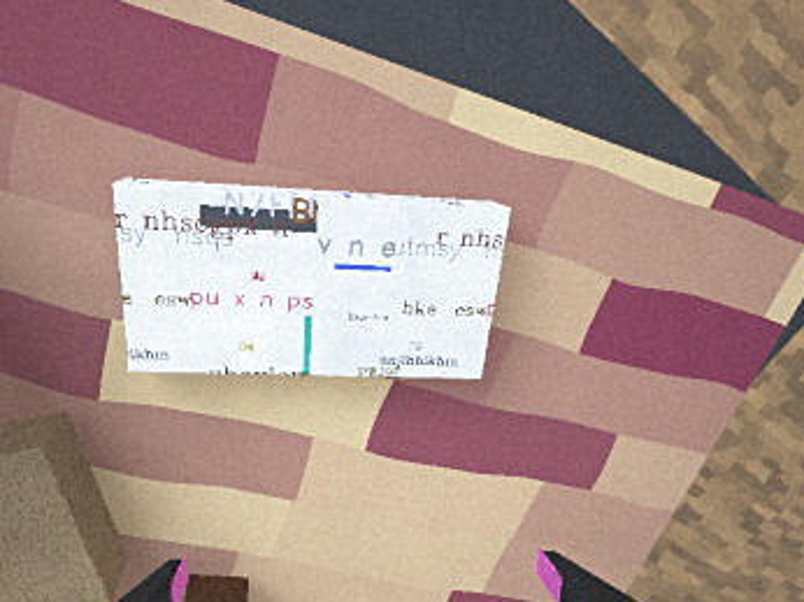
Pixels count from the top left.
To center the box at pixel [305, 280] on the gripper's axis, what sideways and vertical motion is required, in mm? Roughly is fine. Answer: Left 20 mm, up 79 mm
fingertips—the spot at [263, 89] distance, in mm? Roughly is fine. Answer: Around 214 mm
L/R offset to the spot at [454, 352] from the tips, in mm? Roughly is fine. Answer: Right 55 mm
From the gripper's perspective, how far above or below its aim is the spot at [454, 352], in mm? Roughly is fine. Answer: Up 42 mm
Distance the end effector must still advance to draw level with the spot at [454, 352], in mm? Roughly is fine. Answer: Around 142 mm
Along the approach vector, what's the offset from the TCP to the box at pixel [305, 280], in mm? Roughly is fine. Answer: Around 127 mm
